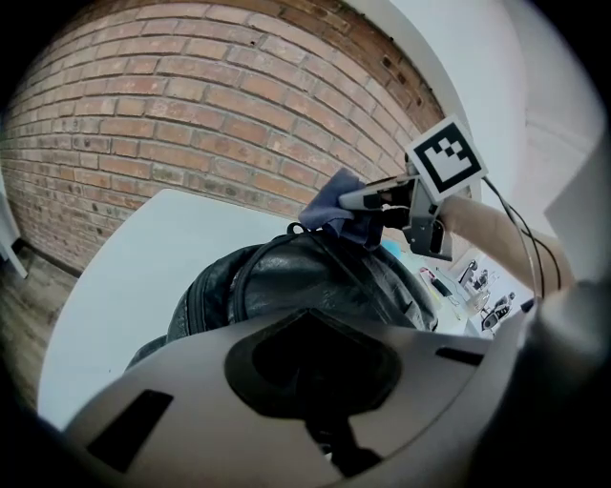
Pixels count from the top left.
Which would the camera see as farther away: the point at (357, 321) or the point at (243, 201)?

point at (243, 201)

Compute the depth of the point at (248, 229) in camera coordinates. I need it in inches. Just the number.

14.2

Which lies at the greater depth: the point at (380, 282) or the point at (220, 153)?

point at (220, 153)

